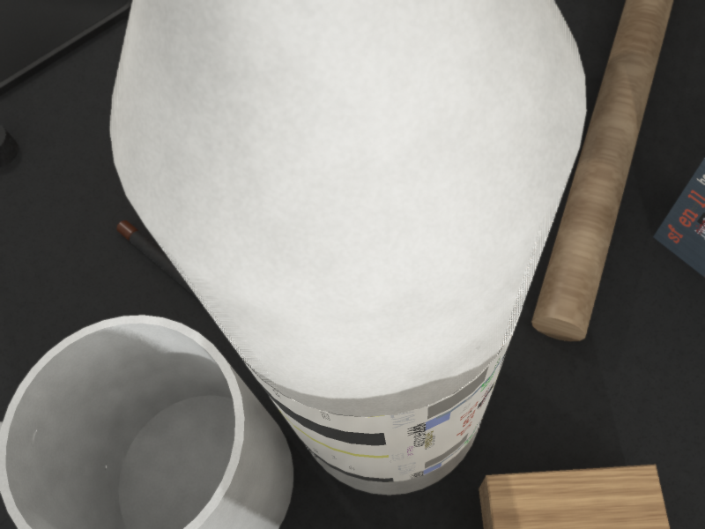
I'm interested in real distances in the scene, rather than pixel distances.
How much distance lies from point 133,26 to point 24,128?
359mm

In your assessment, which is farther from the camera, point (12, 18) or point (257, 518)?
point (12, 18)

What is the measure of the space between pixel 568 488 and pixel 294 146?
0.231 meters

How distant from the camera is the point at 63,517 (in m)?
0.266

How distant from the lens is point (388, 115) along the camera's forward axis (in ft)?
0.321

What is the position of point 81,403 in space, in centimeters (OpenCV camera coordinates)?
(-10.7, 5.5, 28.8)

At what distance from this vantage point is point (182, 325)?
10.10 inches

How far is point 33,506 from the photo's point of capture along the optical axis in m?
0.248

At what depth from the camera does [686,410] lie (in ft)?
1.092

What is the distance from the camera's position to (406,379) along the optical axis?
160mm

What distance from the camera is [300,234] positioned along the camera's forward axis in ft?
0.358

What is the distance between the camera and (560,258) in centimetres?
34.5

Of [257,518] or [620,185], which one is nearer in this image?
[257,518]

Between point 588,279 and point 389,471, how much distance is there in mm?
137

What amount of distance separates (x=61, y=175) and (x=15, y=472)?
21.3 cm

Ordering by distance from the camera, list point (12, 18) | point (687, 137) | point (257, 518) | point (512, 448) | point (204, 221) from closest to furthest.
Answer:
point (204, 221) < point (257, 518) < point (512, 448) < point (687, 137) < point (12, 18)

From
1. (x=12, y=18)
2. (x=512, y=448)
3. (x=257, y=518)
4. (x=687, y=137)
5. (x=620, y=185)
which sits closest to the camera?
(x=257, y=518)

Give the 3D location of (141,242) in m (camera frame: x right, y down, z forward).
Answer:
(-0.111, -0.011, 0.384)

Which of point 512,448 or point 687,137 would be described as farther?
point 687,137

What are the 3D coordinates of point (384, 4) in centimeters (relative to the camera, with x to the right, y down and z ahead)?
(0.4, -3.2, 8.9)

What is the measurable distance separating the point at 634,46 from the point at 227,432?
0.946 ft

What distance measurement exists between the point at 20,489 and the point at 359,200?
0.198m

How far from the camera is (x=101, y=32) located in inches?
17.92
